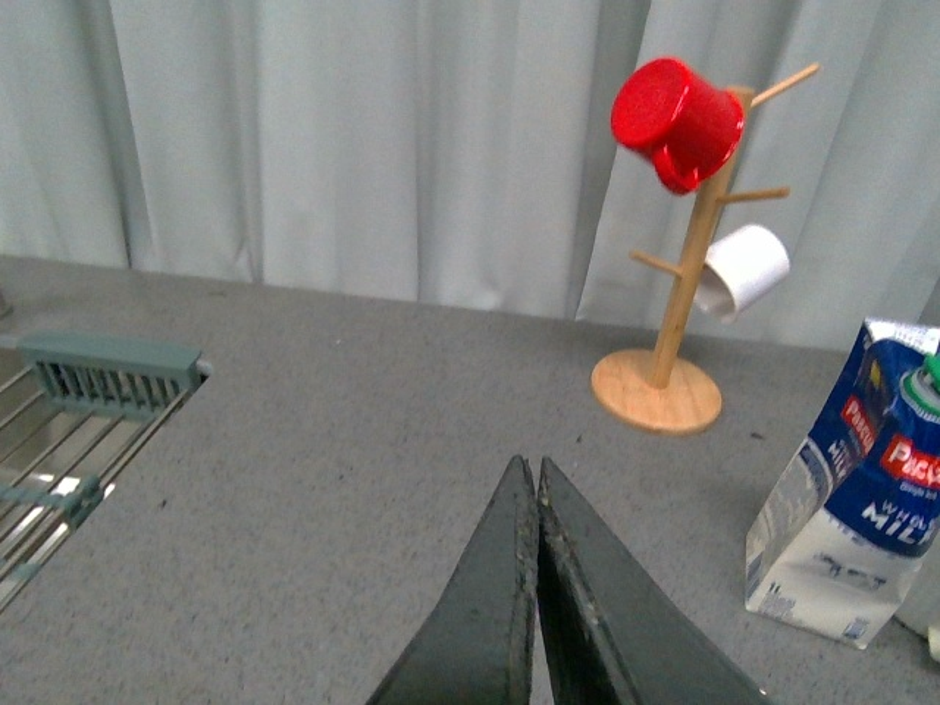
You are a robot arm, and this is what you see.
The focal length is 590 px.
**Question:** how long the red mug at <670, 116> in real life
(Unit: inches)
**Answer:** About 3.6 in.

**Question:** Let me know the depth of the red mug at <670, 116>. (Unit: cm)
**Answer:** 39.3 cm or so.

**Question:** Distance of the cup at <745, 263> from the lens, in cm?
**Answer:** Close to 50.7 cm.

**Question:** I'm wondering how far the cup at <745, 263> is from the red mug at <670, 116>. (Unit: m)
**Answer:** Approximately 0.174 m.

